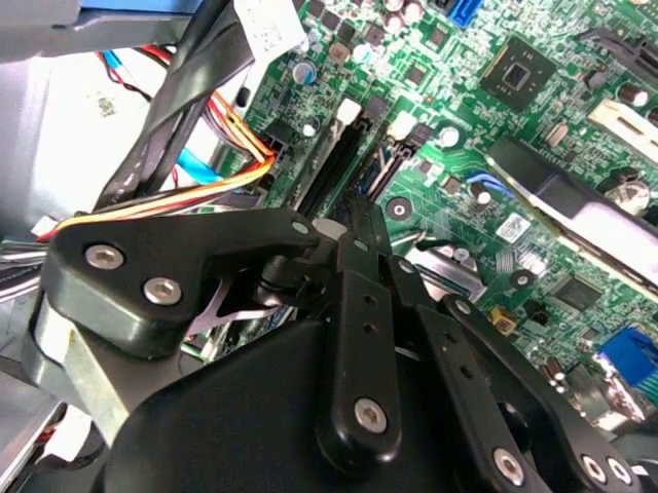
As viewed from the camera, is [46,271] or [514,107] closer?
[46,271]

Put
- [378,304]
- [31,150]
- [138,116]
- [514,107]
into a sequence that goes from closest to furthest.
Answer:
[378,304] < [138,116] < [514,107] < [31,150]

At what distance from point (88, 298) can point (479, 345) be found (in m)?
0.094

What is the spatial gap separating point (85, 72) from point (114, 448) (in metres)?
0.121

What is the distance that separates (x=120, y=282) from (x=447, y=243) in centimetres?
15.6

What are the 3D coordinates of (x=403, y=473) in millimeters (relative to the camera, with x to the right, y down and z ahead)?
(12, 38, 66)

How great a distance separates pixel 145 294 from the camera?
0.236 ft

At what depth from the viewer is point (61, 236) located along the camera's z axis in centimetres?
7.4

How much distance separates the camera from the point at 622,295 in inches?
8.16

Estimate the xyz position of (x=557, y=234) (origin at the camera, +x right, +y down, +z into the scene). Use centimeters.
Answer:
(6.6, -0.2, 11.6)

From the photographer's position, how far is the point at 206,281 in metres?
0.096

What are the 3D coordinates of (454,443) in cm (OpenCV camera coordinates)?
(2.3, 3.6, 7.3)

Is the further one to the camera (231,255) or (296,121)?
(296,121)

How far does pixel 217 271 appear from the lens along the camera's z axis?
0.317 ft

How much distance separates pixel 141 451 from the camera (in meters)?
0.052

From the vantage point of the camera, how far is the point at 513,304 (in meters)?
0.213

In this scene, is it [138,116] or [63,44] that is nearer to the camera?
[63,44]

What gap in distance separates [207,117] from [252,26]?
0.146 ft

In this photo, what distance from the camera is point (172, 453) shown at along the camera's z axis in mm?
53

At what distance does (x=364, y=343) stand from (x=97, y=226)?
58mm

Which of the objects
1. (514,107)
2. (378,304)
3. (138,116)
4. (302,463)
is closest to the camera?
(302,463)

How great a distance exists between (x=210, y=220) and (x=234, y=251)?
0.011 m

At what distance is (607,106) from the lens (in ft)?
0.511
